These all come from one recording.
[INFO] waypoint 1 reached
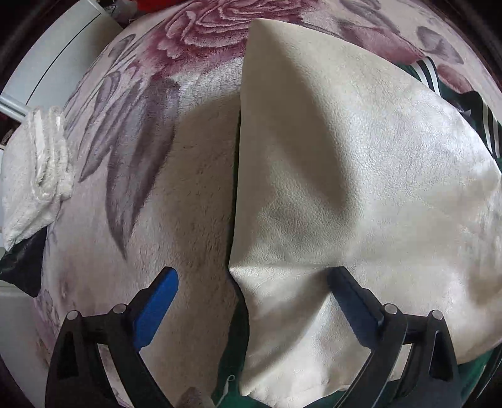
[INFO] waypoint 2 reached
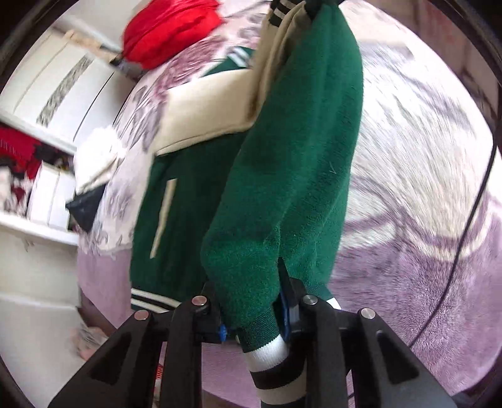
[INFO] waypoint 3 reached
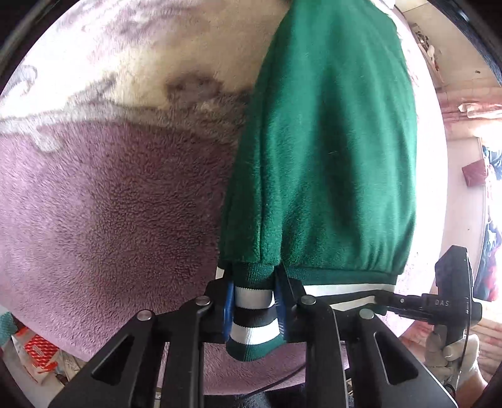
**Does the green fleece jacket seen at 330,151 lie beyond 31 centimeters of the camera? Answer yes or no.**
No

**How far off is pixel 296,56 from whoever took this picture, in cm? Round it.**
11 centimeters

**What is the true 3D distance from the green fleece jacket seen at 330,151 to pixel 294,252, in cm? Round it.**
8 centimeters

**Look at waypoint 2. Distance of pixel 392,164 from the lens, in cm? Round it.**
24 centimeters

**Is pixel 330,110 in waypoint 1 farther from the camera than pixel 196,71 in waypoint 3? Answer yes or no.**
No

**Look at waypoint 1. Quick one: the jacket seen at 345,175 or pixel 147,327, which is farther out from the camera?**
The jacket seen at 345,175

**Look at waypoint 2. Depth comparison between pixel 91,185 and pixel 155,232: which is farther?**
Pixel 91,185

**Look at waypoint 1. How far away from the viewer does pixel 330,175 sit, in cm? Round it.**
9 centimeters

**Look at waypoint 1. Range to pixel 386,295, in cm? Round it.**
10 centimeters

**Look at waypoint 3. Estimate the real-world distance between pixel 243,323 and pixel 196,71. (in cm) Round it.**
26 centimeters

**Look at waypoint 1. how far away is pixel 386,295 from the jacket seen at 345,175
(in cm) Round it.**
9 centimeters

